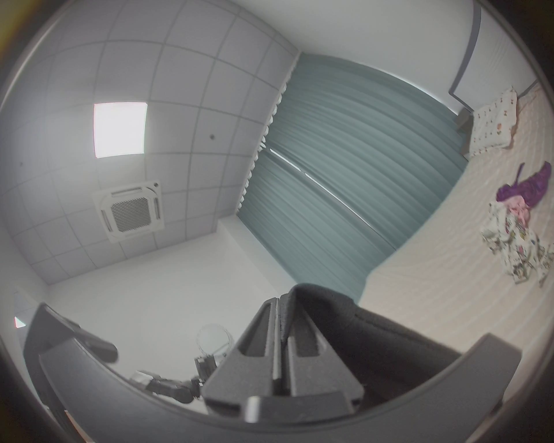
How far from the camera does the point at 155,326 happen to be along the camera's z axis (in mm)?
1511

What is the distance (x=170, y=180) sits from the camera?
1.772 metres

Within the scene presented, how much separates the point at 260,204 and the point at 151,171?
187.0 cm

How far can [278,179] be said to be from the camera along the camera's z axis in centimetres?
240.5

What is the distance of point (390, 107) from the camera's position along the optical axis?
1.145 metres

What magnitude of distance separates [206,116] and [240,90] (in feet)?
1.882

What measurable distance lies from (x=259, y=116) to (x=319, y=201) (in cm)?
161.6

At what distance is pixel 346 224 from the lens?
1.864m

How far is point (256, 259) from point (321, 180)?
1769 mm

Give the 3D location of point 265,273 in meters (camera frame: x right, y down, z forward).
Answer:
(-0.192, 0.911, 2.557)

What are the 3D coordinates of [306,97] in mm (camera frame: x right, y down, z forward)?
(420, -1765, 1721)

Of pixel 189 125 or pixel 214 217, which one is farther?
pixel 214 217

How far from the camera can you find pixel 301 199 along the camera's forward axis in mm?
2210

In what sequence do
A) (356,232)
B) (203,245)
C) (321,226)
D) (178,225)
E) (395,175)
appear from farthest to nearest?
(203,245)
(178,225)
(321,226)
(356,232)
(395,175)

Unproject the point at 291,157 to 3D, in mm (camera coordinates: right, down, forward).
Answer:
(219, -974, 2144)

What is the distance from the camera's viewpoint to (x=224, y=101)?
5.007 feet

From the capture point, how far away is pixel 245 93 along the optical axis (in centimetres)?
160.7

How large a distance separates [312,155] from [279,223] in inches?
49.33

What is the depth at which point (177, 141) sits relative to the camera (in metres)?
1.491

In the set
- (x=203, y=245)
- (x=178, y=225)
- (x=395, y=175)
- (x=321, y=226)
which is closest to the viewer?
(x=395, y=175)

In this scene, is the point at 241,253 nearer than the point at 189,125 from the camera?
No

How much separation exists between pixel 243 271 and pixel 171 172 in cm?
212.8

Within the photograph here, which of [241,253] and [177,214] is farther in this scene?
[241,253]
